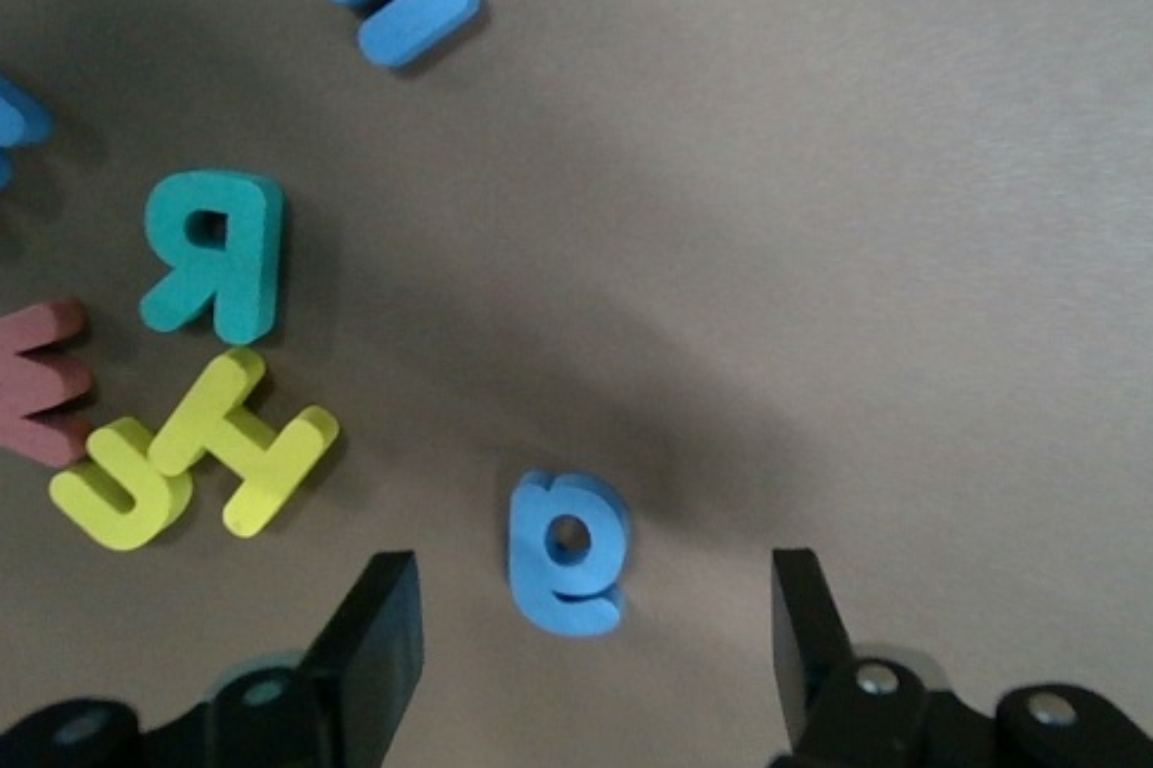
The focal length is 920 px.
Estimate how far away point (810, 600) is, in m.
0.136
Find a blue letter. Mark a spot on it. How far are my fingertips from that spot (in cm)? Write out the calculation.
Where the fingertips would meet: at (594, 587), depth ≈ 16.4 cm
Blue letter: at (568, 593), depth ≈ 19.2 cm
Ahead = object depth - fingertip depth = 19.2 - 16.4 = 2.8 cm
Right of the fingertips ≈ -0.7 cm
Down from the fingertips ≈ 1.2 cm
Distance = sqrt(ahead^2 + right^2 + down^2) = sqrt(2.8^2 + (-0.7)^2 + 1.2^2) = 3.1 cm
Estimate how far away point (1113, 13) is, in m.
0.166
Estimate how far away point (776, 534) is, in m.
0.188
